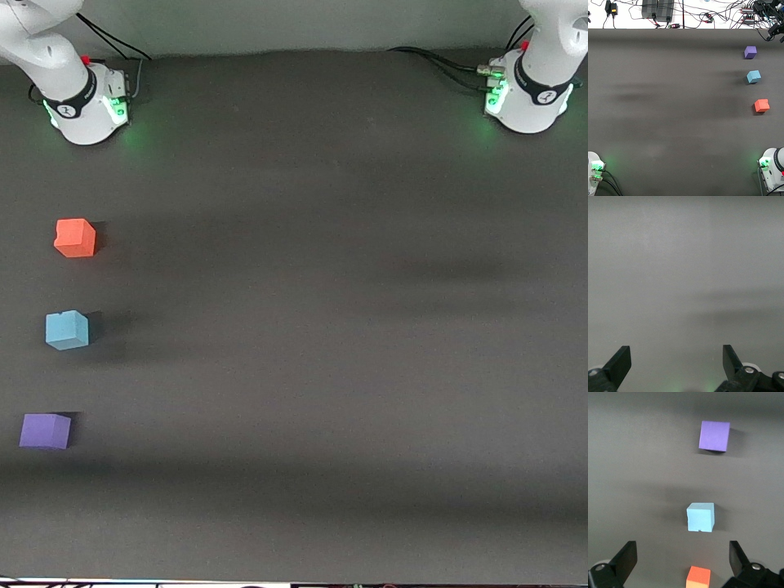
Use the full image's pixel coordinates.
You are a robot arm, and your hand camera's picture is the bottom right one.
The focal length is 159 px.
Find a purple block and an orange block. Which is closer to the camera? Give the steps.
Purple block: at (714, 436), depth: about 34.7 cm
Orange block: at (698, 577), depth: about 44.4 cm
Comparison: 34.7 < 44.4
Closer to the camera: purple block
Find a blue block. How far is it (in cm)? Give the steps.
Pixel: (700, 517)
Edge pixels: (700, 502), (700, 531)
Apparent span = 531 - 502 = 29 px
Physical span: about 7.6 cm
Distance from the camera = focal length * physical span / apparent span = 159 * 7.6 / 29 = 41.7 cm
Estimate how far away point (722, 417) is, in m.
0.389
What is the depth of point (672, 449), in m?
0.435
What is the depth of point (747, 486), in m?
0.407
